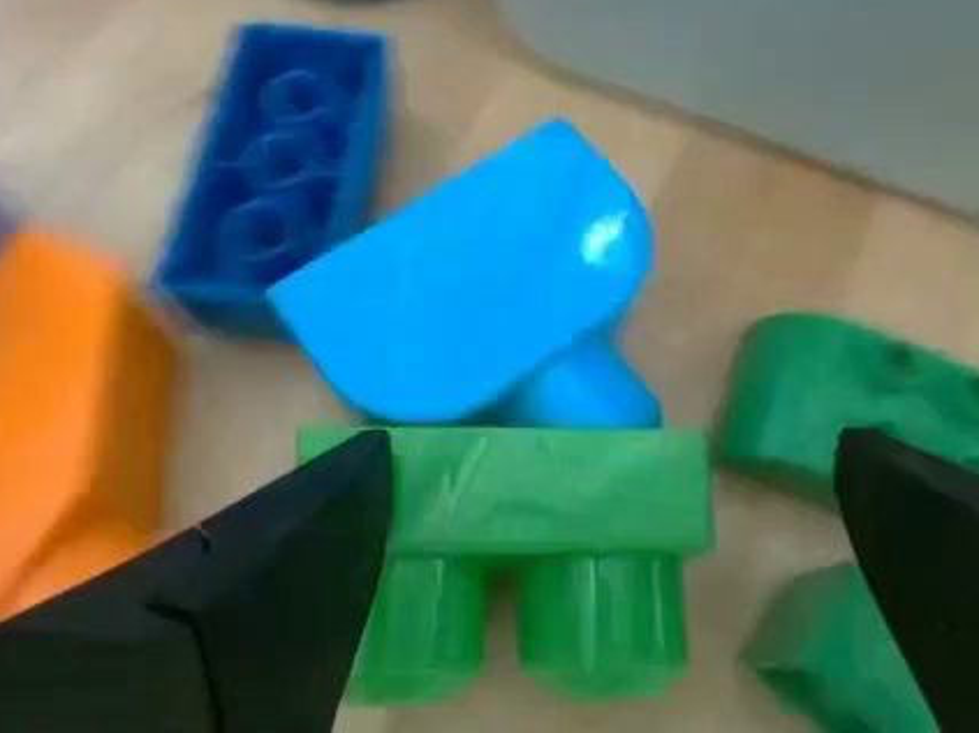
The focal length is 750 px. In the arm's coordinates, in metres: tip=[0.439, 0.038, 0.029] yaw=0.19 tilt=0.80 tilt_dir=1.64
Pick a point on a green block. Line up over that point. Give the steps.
Green block: at (535, 537)
Going straight down, the gripper lands at: (605, 459)
Offset right in the image ≈ -0.010 m
Offset up in the image ≈ -0.011 m
Image right, in the arm's axes = (cos(yaw), sin(yaw)) = (cos(0.19), sin(0.19)) = (0.982, 0.189)
Image up, in the arm's axes = (-sin(yaw), cos(yaw)) = (-0.189, 0.982)
Move = offset right × image right + offset up × image up = -0.010 × (0.982, 0.189) + (-0.011) × (-0.189, 0.982) = (-0.008, -0.013) m
Target = tip + move = (0.439, 0.038) + (-0.008, -0.013) = (0.431, 0.025) m
Length of the move = √((-0.008)² + (-0.013)²) = 0.015 m
Already lined up (within 0.02 m)? 0.015 < 0.02, so yes
